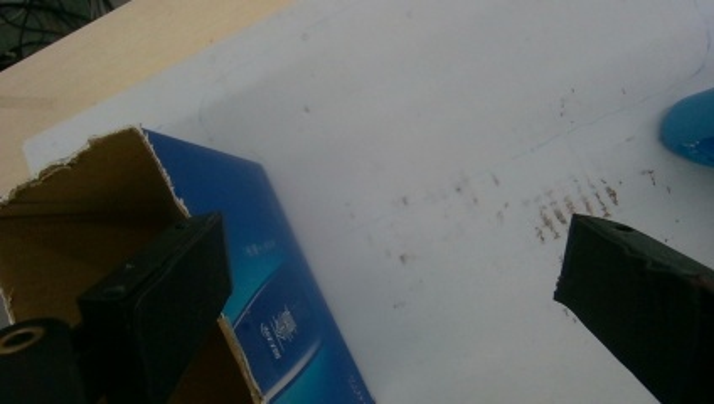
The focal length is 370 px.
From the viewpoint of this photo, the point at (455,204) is 12.2 inches away.
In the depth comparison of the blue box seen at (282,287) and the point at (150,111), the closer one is the blue box seen at (282,287).
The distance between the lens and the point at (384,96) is 12.4 inches.
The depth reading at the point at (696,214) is 11.5 inches.
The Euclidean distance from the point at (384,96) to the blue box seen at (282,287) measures 7.1 inches.
